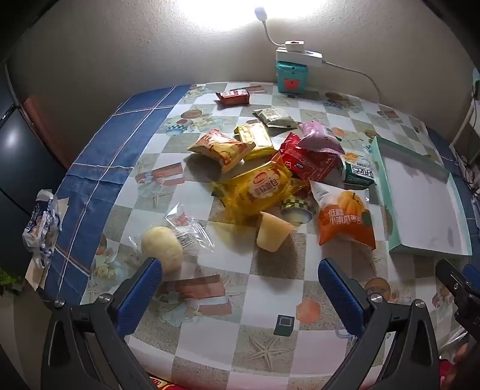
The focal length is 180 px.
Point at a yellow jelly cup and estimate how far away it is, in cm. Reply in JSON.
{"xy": [272, 231], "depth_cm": 19.6}
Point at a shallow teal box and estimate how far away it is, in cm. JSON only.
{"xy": [381, 168], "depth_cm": 24.0}
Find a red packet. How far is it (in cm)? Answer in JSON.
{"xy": [306, 159], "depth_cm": 24.3}
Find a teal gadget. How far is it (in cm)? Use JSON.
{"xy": [289, 77], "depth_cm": 36.4}
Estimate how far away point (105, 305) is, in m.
0.057
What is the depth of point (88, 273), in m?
0.208
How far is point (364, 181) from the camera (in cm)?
23.5
